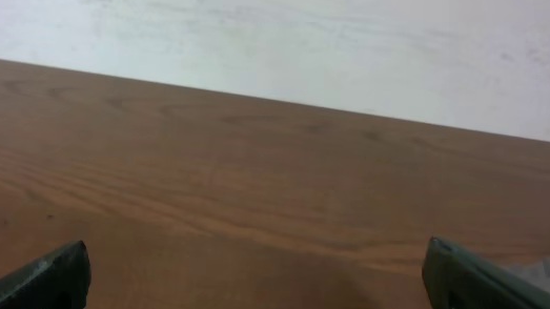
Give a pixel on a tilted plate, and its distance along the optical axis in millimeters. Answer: Not in view
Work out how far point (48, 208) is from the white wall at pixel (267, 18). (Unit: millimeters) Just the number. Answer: 408
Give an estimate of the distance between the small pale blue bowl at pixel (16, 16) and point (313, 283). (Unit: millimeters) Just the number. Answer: Can't see any small pale blue bowl
